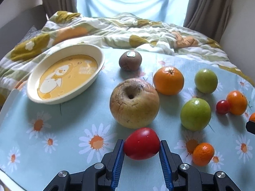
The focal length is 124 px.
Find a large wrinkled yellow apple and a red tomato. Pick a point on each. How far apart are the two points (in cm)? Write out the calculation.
Large wrinkled yellow apple: pixel (134, 106), depth ~ 15.1 cm
Red tomato: pixel (142, 143), depth ~ 10.5 cm
Difference across the image ~ 3.6 cm
Depth difference = 15.1 - 10.5 = 4.6 cm
Distance = sqrt(difference across the image**2 + depth difference**2) = sqrt(3.6**2 + 4.6**2) = 5.8 cm
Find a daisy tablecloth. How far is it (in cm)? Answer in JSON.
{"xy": [63, 149], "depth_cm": 16.3}
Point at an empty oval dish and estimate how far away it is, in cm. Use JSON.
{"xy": [66, 73], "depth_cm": 24.4}
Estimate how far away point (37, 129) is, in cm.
17.1
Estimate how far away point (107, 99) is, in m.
0.223
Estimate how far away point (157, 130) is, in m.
0.199
